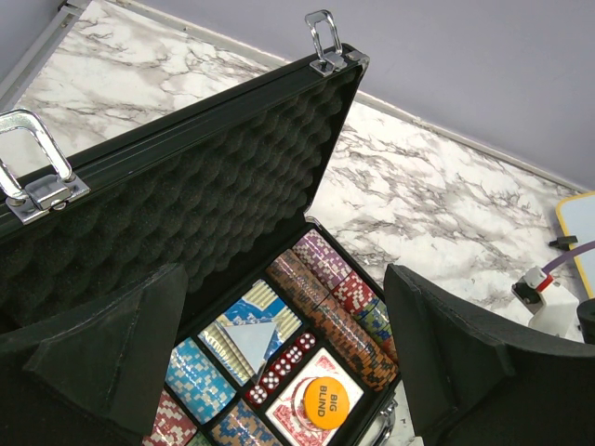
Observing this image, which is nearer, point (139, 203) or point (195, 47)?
point (139, 203)

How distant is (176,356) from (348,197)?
32.2 cm

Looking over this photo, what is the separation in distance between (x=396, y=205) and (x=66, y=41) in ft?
1.684

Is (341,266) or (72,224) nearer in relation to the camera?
(72,224)

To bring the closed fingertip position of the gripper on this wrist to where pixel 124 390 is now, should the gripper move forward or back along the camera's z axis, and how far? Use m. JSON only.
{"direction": "back", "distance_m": 0.053}

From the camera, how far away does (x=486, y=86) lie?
2.057 feet

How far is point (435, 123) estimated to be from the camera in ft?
2.302

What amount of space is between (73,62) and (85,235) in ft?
1.282

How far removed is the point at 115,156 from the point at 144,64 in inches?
16.08

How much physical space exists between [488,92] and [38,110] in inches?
26.77

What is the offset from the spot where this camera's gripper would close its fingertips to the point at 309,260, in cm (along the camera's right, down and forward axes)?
(1.6, 1.9, 27.1)

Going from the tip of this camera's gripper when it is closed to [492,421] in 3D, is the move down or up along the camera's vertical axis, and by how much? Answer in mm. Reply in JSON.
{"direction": "down", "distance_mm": 18}

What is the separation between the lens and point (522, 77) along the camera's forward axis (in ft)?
1.975

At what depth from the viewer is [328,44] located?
596mm

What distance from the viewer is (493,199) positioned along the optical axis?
661 mm

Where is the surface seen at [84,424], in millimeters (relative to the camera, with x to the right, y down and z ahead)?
(-48, 43, 79)

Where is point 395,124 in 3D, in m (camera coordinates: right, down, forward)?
(0.170, -0.184, 0.652)

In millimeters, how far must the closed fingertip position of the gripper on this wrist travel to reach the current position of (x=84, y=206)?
107

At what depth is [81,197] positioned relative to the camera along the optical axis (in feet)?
0.519

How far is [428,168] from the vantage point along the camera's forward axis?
0.631m

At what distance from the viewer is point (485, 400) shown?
0.070m

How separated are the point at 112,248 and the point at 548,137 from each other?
794mm

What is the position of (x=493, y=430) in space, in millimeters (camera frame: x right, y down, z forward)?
(37, 39, 70)

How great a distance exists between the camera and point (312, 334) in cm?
39.6

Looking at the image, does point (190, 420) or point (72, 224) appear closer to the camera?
point (72, 224)

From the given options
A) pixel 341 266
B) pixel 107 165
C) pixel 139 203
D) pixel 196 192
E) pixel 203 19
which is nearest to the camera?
pixel 107 165

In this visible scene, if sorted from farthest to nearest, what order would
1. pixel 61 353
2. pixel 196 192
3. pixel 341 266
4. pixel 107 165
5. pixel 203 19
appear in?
pixel 203 19
pixel 341 266
pixel 196 192
pixel 107 165
pixel 61 353
